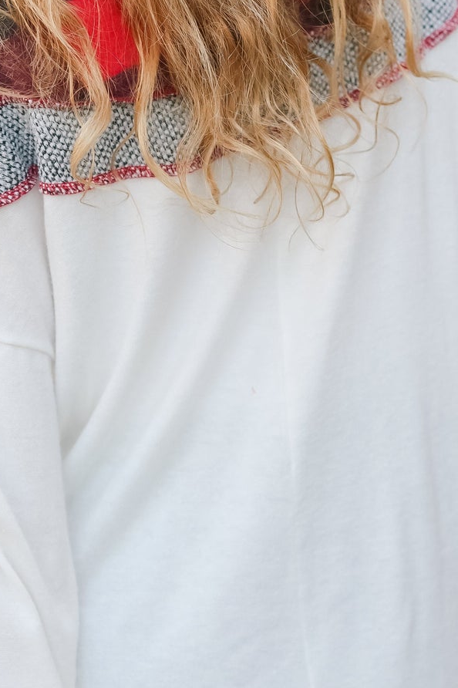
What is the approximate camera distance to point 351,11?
3.79 feet

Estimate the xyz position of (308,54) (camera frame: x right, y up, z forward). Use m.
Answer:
(0.06, 0.21, 1.14)

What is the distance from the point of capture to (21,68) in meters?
1.08

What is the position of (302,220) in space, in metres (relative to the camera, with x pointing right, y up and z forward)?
(0.05, 0.09, 1.15)

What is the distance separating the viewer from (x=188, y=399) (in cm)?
116

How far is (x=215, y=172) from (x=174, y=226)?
0.05 m

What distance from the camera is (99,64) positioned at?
108 centimetres

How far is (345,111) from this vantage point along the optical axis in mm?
1162

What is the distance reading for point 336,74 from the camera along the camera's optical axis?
1.14 meters

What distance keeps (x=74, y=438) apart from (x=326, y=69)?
0.33 meters

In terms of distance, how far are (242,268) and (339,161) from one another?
114mm

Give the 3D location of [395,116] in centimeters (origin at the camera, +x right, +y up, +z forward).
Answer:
(13, 17, 121)

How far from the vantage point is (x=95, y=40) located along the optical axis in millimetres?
1079

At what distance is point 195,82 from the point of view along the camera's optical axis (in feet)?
3.58

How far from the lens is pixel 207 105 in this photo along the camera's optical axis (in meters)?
1.09
